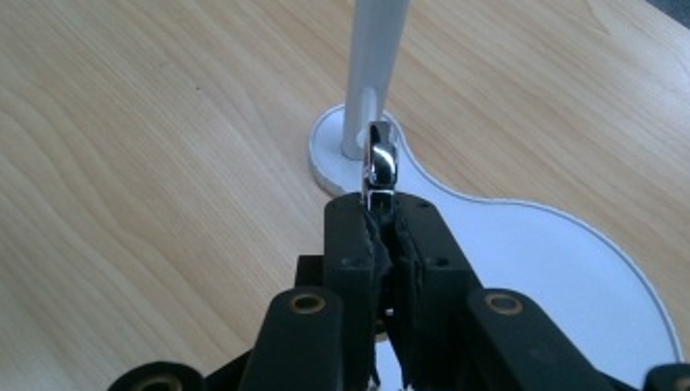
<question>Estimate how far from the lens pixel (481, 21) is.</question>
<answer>33.1 centimetres from the camera.</answer>
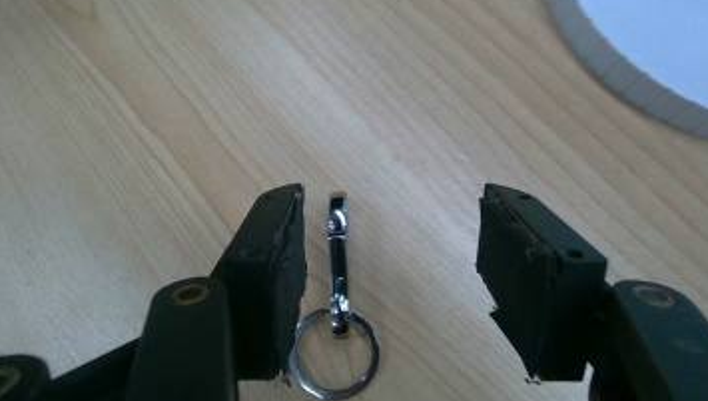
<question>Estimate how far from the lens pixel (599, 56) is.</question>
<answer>17.2 centimetres from the camera.</answer>
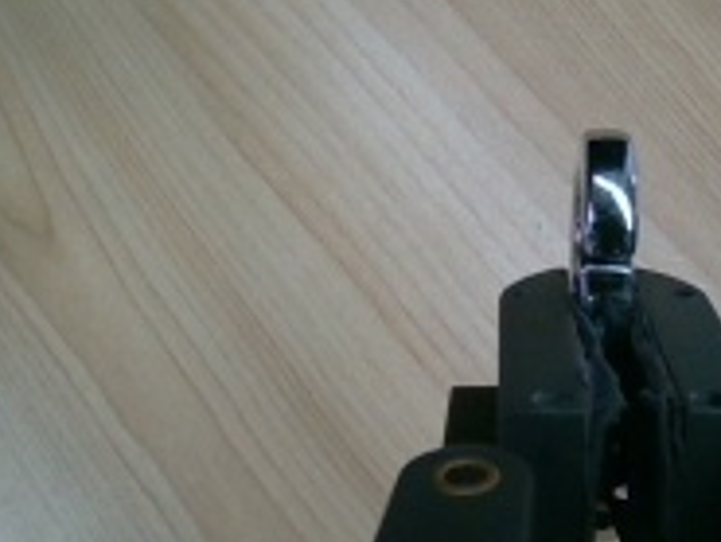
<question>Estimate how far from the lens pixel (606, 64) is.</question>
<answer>24.1 centimetres from the camera.</answer>
